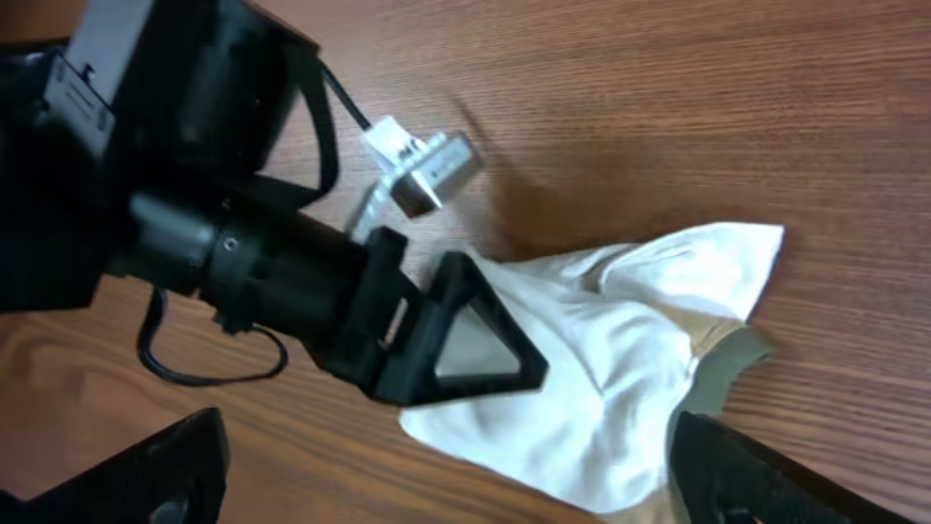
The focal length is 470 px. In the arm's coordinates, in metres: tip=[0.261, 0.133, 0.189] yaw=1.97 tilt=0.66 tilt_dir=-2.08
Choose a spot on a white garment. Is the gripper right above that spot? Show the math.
White garment: pixel (626, 310)
Where the gripper would land: (603, 349)
Error right in the picture ≈ 0.012 m
Error up in the picture ≈ 0.021 m
Picture right, in the arm's axes = (cos(yaw), sin(yaw)) = (cos(1.97), sin(1.97)) = (-0.389, 0.921)
Picture up, in the arm's axes = (-sin(yaw), cos(yaw)) = (-0.921, -0.389)
Move = error right × picture right + error up × picture up = 0.012 × (-0.389, 0.921) + 0.021 × (-0.921, -0.389) = (-0.024, 0.003) m
Target = tip + move = (0.261, 0.133) + (-0.024, 0.003) = (0.237, 0.136) m
Length of the move = √((-0.024)² + 0.003²) = 0.024 m
Lined up (within 0.02 m)? 0.024 ≥ 0.02, so no
